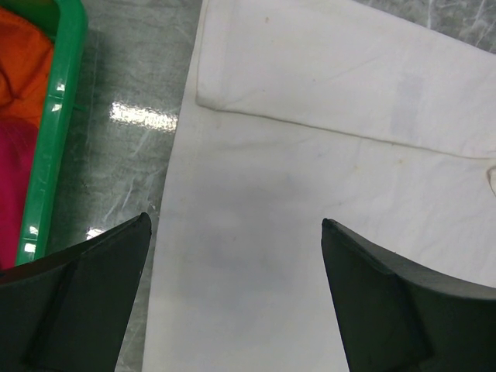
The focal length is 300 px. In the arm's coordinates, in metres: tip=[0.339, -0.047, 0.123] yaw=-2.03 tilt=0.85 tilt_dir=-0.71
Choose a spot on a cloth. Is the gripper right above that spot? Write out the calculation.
Cloth: pixel (26, 54)
Going straight down, the gripper lands at: (205, 199)
Offset right in the image ≈ -0.120 m
Offset up in the image ≈ 0.100 m
Image right, in the arm's axes = (cos(yaw), sin(yaw)) = (cos(-2.03), sin(-2.03)) = (-0.443, -0.896)
Image up, in the arm's axes = (-sin(yaw), cos(yaw)) = (0.896, -0.443)
Move = offset right × image right + offset up × image up = -0.120 × (-0.443, -0.896) + 0.100 × (0.896, -0.443) = (0.143, 0.063) m
Target = tip + move = (0.339, -0.047) + (0.143, 0.063) = (0.482, 0.016) m
Length of the move = √(0.143² + 0.063²) = 0.156 m
Lined up (within 0.02 m)? 0.156 ≥ 0.02, so no
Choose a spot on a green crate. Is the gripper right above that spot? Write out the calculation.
Green crate: pixel (60, 18)
Going straight down, the gripper lands at: (205, 199)
Offset right in the image ≈ -0.088 m
Offset up in the image ≈ 0.108 m
Image right, in the arm's axes = (cos(yaw), sin(yaw)) = (cos(-2.03), sin(-2.03)) = (-0.443, -0.896)
Image up, in the arm's axes = (-sin(yaw), cos(yaw)) = (0.896, -0.443)
Move = offset right × image right + offset up × image up = -0.088 × (-0.443, -0.896) + 0.108 × (0.896, -0.443) = (0.136, 0.031) m
Target = tip + move = (0.339, -0.047) + (0.136, 0.031) = (0.475, -0.016) m
Length of the move = √(0.136² + 0.031²) = 0.139 m
Lined up (within 0.02 m)? 0.139 ≥ 0.02, so no
